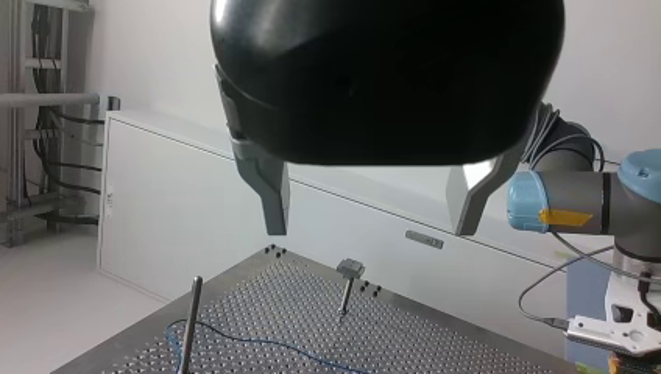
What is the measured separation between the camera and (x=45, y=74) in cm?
196.5

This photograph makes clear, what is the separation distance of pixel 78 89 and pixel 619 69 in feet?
7.01

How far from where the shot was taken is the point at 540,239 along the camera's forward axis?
150.7 cm

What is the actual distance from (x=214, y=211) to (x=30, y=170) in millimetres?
995

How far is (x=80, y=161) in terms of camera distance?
2182 mm

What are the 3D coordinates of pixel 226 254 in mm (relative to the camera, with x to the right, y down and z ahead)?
(-405, 197, 1757)

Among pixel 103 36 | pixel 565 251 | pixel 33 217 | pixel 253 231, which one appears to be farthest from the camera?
pixel 33 217

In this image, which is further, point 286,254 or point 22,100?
point 22,100

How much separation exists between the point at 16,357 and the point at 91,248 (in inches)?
30.11

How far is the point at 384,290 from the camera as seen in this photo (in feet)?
3.41

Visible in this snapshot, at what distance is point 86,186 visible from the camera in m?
2.21

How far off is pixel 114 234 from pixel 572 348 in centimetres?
169.7

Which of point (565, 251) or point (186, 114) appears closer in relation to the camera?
point (565, 251)

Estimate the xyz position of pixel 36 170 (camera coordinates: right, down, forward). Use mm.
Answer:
(-1336, -139, 2121)

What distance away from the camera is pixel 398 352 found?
32.83 inches

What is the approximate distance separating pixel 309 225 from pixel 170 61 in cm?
95.8

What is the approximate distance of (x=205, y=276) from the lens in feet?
5.96

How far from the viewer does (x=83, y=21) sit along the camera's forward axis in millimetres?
2035

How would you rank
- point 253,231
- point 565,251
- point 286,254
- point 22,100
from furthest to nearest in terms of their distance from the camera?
point 22,100, point 253,231, point 565,251, point 286,254

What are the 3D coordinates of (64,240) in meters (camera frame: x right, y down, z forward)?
(-1.264, 0.181, 2.216)

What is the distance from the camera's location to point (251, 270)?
99.2 cm

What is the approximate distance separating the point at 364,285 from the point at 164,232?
1084 mm

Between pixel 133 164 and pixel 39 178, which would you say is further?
pixel 39 178
